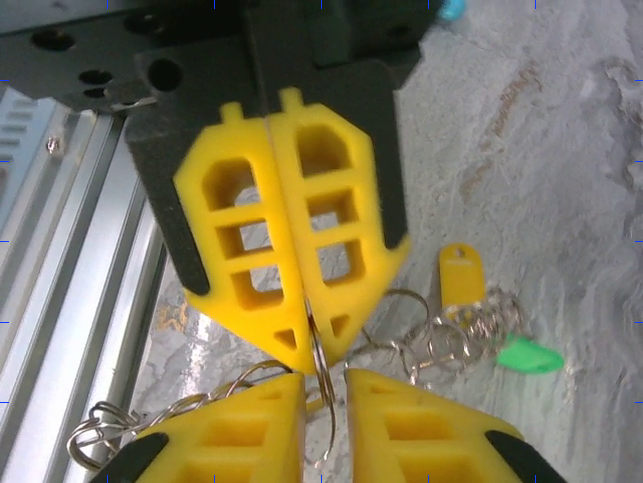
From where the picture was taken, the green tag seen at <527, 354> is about 0.18m away.
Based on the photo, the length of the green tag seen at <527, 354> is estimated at 0.03m.
